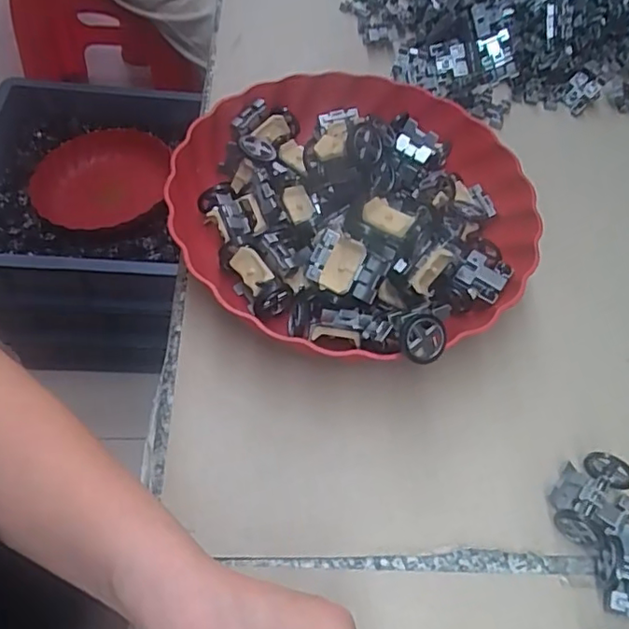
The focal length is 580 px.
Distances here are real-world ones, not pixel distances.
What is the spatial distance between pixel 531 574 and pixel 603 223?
279 mm

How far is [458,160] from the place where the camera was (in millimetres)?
449

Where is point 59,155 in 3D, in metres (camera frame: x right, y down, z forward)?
(-0.501, -0.312, 1.145)

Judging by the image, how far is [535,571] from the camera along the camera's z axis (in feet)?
1.049

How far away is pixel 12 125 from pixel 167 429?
1.058 m

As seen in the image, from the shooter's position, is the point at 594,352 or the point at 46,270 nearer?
the point at 594,352

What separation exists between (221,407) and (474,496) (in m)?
0.157

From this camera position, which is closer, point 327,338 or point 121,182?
point 327,338

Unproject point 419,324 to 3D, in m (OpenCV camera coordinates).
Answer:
(0.057, 0.005, 0.316)

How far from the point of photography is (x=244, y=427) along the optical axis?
0.351 m

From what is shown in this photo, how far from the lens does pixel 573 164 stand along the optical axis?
496 mm

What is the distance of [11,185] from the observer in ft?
3.547

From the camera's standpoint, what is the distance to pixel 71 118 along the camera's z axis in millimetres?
1153

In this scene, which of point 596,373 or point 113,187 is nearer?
point 596,373

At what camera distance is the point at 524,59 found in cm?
54.7

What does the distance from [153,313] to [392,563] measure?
77.3cm

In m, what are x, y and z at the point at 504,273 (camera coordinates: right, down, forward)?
(0.124, -0.027, 0.382)

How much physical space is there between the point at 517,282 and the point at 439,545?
0.168 m

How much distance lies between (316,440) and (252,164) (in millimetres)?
194

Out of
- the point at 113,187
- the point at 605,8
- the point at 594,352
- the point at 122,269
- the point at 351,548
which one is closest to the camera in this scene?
the point at 351,548

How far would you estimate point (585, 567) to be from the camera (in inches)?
12.73

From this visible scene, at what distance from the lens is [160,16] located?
1127 millimetres

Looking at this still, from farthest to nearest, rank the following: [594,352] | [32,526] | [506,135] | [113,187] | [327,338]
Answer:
[113,187] > [506,135] > [594,352] > [327,338] > [32,526]
